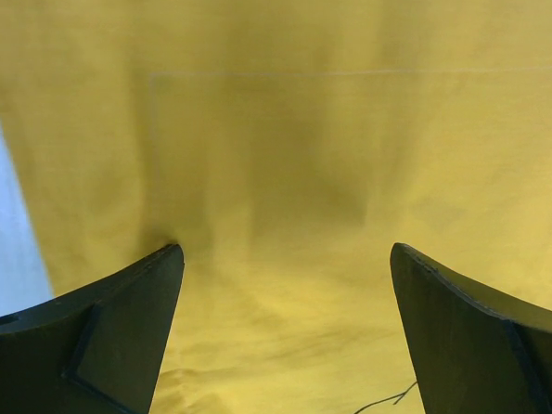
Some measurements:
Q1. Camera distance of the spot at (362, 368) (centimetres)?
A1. 21.4 cm

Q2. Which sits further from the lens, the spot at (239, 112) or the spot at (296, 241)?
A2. the spot at (296, 241)

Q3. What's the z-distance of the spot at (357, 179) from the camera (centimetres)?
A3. 15.4 cm

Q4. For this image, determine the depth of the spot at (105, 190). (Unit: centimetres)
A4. 13.3 cm

